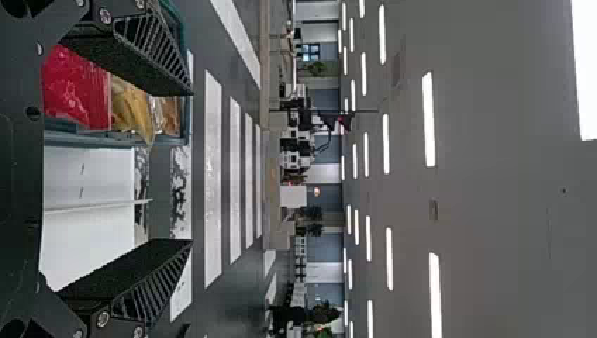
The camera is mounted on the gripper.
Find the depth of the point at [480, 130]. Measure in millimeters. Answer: Roughly 2905 millimeters from the viewpoint.
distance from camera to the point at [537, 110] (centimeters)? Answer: Somewhere near 219.5 centimeters.
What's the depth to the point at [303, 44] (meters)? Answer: That's 13.571 meters.
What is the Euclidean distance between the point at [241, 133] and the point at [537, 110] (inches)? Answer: It's about 142.0 inches.
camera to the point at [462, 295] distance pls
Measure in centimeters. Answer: It's 323.4 centimeters away.
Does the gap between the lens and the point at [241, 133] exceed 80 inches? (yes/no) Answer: Yes.
